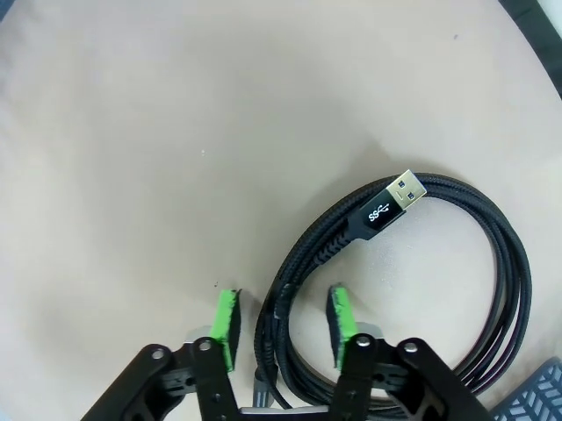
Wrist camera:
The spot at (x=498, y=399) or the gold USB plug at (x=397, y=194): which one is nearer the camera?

The gold USB plug at (x=397, y=194).

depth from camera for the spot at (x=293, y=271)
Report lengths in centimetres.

I'd say 14.1 centimetres.

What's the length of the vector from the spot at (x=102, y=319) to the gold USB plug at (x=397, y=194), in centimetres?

My estimate is 18.0 centimetres.

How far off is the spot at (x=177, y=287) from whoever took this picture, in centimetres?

Estimated at 16.1 centimetres.

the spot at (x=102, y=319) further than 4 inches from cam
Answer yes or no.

Yes.

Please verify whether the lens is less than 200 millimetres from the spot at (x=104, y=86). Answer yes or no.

Yes.

